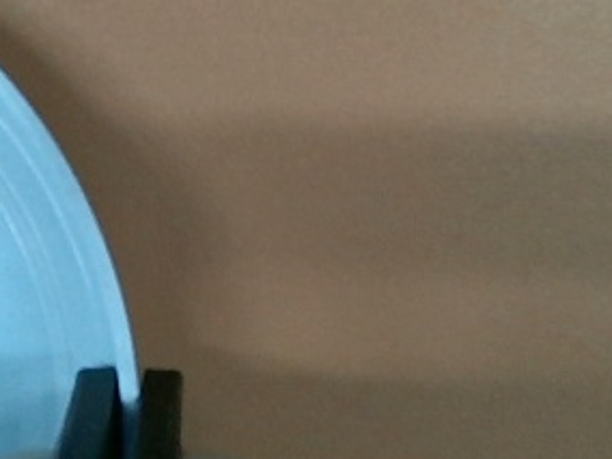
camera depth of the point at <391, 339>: 18.4 centimeters
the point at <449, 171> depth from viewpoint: 17.8 centimeters
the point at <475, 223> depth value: 18.2 centimeters
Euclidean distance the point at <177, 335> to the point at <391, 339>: 4.5 centimeters
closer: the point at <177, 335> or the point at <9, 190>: The point at <9, 190>
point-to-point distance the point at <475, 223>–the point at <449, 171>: 1.2 centimeters
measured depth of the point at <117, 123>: 16.6 centimeters
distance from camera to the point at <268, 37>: 16.7 centimeters
